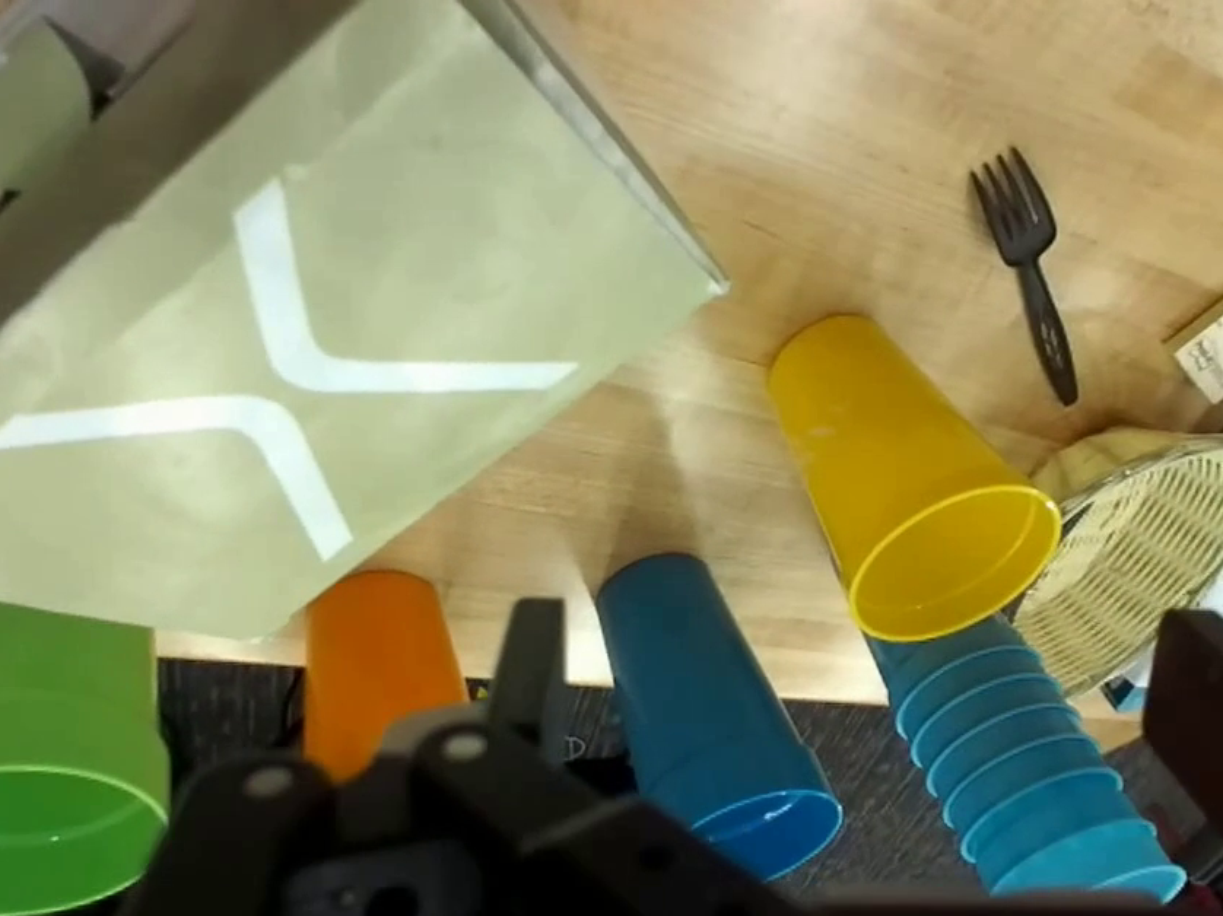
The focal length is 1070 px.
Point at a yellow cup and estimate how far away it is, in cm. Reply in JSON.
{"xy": [889, 454], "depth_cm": 40.7}
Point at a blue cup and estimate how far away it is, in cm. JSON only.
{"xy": [698, 699], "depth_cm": 49.0}
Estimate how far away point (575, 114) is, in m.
0.19
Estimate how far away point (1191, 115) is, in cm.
45.4
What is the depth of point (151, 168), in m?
0.17
